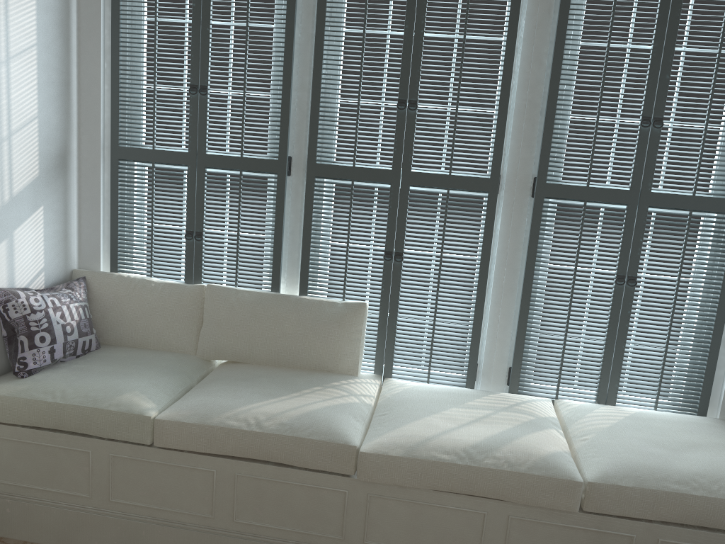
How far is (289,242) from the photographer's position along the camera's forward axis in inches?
118

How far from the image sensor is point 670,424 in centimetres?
258

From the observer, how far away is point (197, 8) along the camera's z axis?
2804mm

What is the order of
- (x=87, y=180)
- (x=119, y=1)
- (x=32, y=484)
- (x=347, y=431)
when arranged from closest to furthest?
(x=347, y=431)
(x=32, y=484)
(x=119, y=1)
(x=87, y=180)

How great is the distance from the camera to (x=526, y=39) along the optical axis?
2.68m

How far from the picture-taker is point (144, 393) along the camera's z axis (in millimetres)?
2478

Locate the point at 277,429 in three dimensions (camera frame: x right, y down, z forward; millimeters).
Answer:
(-314, 579, 2308)

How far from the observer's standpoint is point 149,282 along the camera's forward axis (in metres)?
3.01

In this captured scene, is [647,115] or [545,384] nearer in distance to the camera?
[647,115]

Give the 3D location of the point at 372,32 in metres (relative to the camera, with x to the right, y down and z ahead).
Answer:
(0.04, -1.03, 2.71)

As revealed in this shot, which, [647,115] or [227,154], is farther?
[227,154]

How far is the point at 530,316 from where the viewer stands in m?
2.84

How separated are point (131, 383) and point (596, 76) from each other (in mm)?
2290

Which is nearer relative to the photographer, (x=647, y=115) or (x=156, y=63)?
(x=647, y=115)

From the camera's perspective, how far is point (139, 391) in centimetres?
249

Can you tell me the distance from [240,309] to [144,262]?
561 mm

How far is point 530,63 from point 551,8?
23cm

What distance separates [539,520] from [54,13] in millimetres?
2854

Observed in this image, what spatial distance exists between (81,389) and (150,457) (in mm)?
396

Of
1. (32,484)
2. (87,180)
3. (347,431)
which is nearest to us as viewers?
(347,431)

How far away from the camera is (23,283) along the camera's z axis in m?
2.73

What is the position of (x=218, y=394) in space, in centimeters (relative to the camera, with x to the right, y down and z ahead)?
(-58, 50, 253)

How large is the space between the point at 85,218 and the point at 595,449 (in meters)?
2.53
